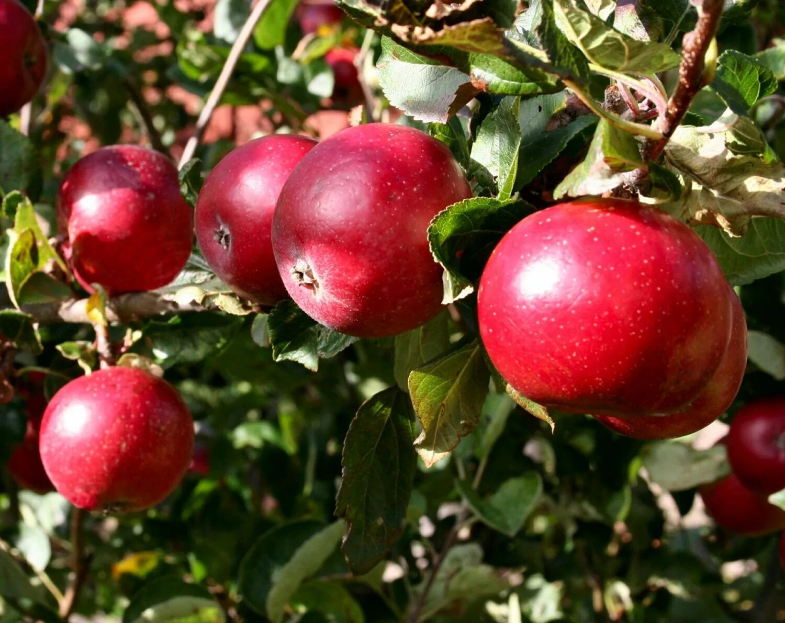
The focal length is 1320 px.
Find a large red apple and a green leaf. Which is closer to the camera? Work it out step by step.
Large red apple: pixel (605, 310), depth ≈ 39.3 cm
Green leaf: pixel (376, 477), depth ≈ 49.4 cm
Depths: 39.3 < 49.4
Closer: large red apple
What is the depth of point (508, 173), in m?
0.430
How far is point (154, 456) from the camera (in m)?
0.542
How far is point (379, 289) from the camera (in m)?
0.429
